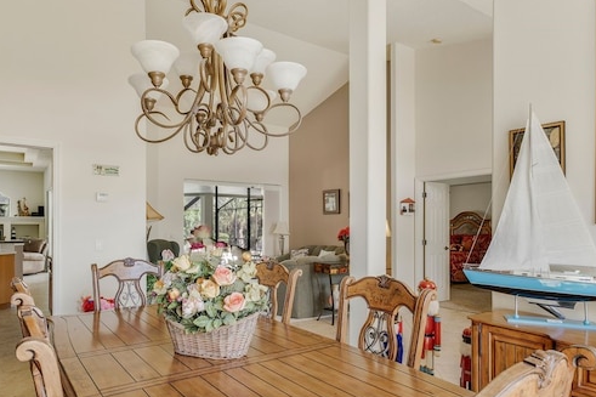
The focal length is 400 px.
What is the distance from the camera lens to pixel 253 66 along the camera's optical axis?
2392 millimetres

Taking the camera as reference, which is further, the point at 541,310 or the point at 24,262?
the point at 24,262

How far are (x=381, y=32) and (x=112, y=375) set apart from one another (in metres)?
3.37

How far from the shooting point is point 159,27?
5.65 meters

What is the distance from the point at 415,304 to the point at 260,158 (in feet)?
23.7

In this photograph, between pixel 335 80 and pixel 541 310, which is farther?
pixel 335 80

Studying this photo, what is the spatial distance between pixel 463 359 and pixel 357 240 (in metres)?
1.20

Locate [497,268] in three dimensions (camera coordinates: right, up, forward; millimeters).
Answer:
(1127, -404, 2368)

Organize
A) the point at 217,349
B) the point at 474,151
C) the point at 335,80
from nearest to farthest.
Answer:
the point at 217,349 < the point at 474,151 < the point at 335,80

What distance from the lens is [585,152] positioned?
7.37ft

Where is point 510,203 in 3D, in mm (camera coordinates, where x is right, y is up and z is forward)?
(1194, -31, 2371)

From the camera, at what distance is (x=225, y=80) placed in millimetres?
2578

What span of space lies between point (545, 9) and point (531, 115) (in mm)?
631

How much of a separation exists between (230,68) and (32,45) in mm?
2771

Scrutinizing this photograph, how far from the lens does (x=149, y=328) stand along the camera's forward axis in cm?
202

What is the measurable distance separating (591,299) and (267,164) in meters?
7.15

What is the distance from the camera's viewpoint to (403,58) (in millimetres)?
6743

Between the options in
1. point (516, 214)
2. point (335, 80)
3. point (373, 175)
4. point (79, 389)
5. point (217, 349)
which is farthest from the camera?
point (335, 80)

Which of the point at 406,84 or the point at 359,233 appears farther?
the point at 406,84

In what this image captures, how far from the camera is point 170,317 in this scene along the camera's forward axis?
153cm

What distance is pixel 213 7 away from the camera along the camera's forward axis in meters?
2.52

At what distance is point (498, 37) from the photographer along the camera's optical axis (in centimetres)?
263

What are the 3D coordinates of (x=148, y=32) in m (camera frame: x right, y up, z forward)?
(-2.16, 2.39, 5.72)
